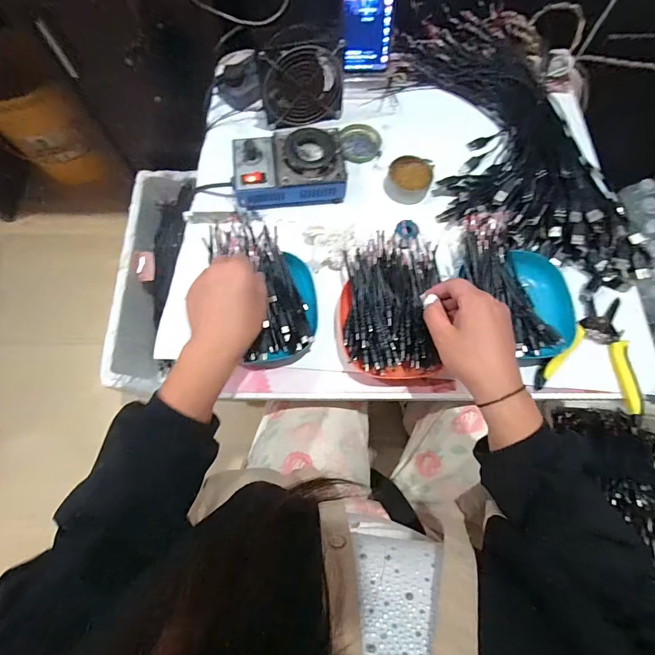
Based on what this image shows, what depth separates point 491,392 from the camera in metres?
0.32

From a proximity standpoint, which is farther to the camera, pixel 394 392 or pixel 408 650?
pixel 394 392

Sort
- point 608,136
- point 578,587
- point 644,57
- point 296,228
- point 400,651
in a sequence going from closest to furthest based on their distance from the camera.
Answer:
1. point 400,651
2. point 578,587
3. point 296,228
4. point 644,57
5. point 608,136

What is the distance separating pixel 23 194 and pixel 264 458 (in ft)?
3.80

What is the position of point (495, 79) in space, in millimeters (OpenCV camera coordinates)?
(265, -391, 577)

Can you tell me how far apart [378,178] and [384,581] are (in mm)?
491

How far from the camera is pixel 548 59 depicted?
576 mm

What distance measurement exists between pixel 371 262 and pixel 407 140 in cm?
24.8

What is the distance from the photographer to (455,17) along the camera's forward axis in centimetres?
57.5

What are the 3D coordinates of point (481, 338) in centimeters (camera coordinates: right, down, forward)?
(13.7, 0.9, 32.4)

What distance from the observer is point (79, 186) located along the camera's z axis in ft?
3.62

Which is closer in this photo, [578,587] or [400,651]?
[400,651]

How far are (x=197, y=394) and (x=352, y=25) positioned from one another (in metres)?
0.56

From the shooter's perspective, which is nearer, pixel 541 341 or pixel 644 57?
pixel 541 341

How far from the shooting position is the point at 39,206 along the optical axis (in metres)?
1.11

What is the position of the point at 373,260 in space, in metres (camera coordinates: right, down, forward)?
(0.056, -0.081, 0.444)

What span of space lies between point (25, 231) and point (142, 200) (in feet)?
1.66

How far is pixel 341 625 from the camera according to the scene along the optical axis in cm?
21.3

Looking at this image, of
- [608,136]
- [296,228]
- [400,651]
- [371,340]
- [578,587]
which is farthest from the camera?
[608,136]

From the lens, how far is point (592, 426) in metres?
0.66

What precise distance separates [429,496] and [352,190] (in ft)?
1.41

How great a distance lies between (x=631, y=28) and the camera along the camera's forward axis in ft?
2.35

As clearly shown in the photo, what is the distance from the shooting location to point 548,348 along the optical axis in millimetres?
437
